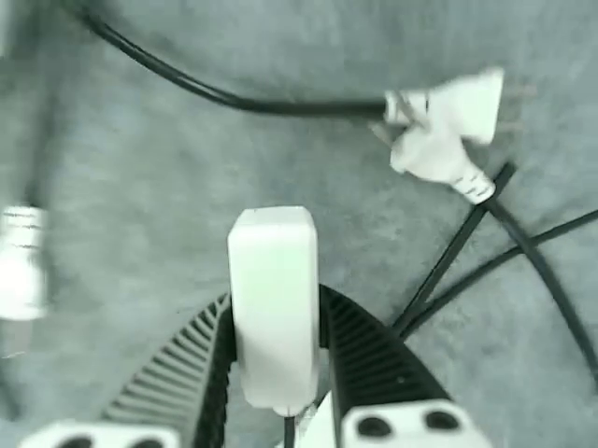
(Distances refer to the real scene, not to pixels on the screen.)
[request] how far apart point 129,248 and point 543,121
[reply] The distance is about 15.3 centimetres.
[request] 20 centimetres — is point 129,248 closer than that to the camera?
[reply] yes
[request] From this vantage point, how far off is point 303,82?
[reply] The camera is 13.7 centimetres from point 303,82.
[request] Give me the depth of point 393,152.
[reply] I'd estimate 14.6 centimetres.
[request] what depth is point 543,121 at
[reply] Estimated at 14.4 centimetres.
